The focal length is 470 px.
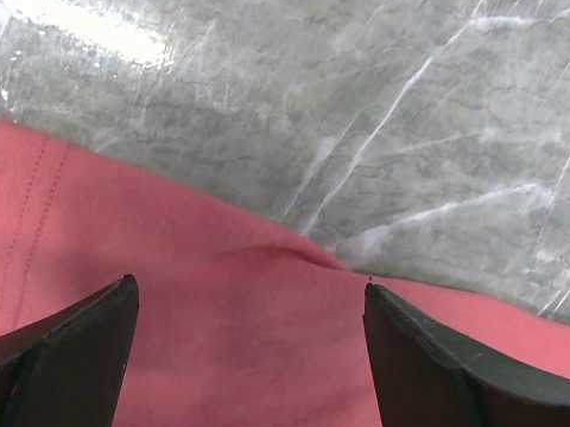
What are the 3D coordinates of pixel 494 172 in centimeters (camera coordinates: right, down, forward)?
(9.0, -1.7, 20.2)

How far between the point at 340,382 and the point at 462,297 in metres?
0.066

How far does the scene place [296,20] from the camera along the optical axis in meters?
0.166

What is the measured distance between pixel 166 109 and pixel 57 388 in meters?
0.099

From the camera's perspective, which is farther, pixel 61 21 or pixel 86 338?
pixel 61 21

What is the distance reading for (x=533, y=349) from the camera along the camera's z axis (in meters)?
0.227

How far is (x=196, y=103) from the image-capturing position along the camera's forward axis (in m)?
0.162

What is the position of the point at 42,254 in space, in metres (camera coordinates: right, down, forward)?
(-0.082, 0.014, 0.152)

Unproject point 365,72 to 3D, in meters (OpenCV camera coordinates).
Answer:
(0.030, -0.052, 0.177)

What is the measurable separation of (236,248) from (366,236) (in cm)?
5.5

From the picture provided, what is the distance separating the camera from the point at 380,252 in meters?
0.195

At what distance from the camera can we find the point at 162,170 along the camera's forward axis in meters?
0.163

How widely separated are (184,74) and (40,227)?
0.070 m

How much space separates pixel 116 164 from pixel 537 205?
18.0cm

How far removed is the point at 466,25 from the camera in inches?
7.26

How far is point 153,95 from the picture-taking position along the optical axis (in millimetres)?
157

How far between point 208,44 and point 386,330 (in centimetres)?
10.9

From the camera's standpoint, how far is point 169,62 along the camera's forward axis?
0.514ft

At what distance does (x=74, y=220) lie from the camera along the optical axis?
152 mm

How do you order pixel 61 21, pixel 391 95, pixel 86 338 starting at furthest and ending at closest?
pixel 391 95 > pixel 61 21 > pixel 86 338

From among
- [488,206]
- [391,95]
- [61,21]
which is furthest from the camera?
[488,206]

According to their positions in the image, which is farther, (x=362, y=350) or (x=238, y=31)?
(x=362, y=350)

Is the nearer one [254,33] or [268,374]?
[254,33]
